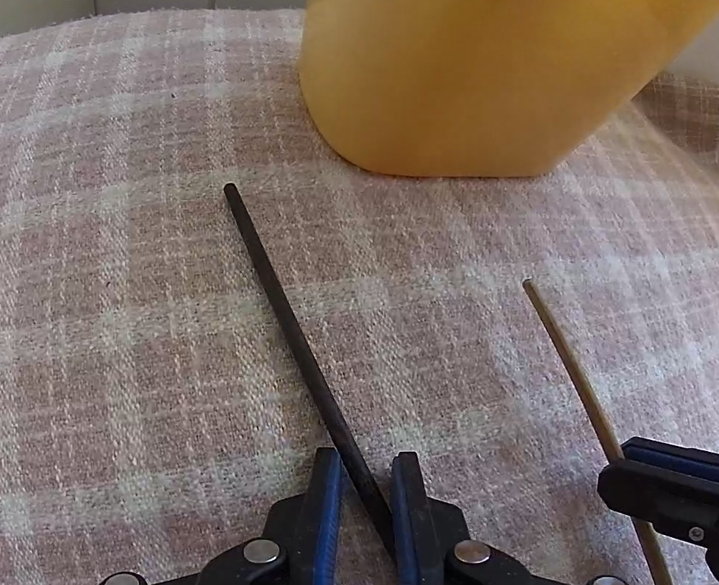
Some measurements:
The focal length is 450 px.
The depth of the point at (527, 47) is 4.2in.
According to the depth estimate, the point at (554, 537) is 4.5in from the camera.
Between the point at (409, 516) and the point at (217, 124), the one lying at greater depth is the point at (217, 124).
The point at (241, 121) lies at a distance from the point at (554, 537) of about 6.9in.
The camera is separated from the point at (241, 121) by 6.1in.
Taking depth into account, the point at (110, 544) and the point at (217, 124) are 5.5in apart.
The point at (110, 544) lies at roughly 3.4in from the camera.
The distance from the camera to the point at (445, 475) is 4.6in.
